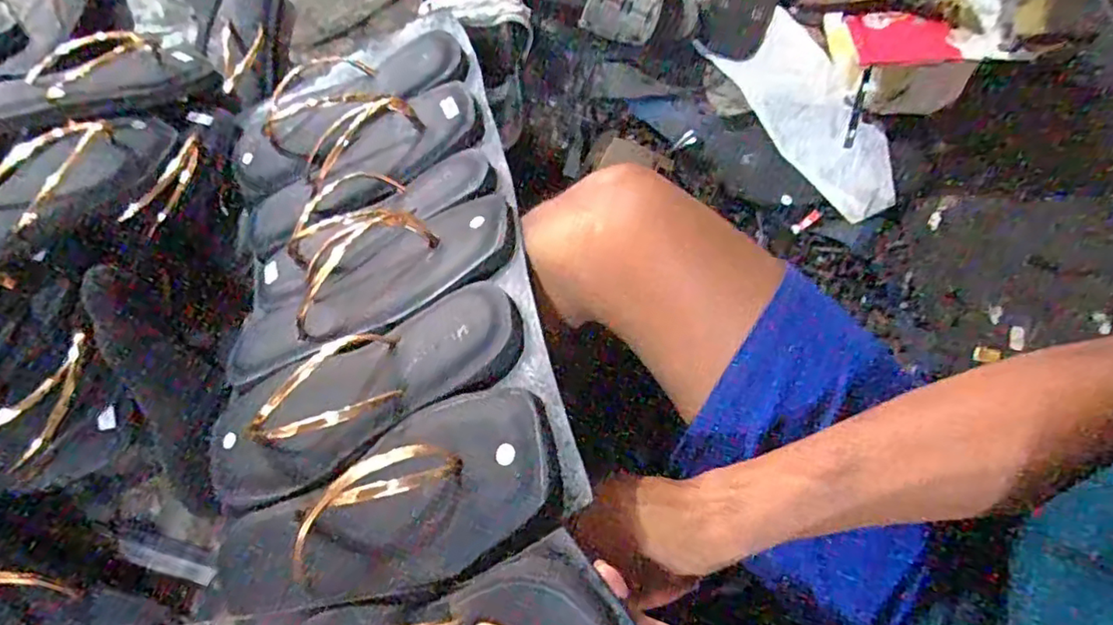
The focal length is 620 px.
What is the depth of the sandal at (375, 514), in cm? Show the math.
Edge pixels: (222, 600), (553, 436)
Real span ≈ 23.1 cm
Span in pixels = √((553 - 222)² + (600 - 436)²) = 369 px
Depth = focal length × real span / span in pixels = 620 × 23.1 / 369 = 38.8 cm
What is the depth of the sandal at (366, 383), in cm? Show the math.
Edge pixels: (211, 482), (516, 307)
Real span ≈ 23.8 cm
Span in pixels = √((516 - 211)² + (482 - 307)²) = 352 px
Depth = focal length × real span / span in pixels = 620 × 23.8 / 352 = 41.9 cm
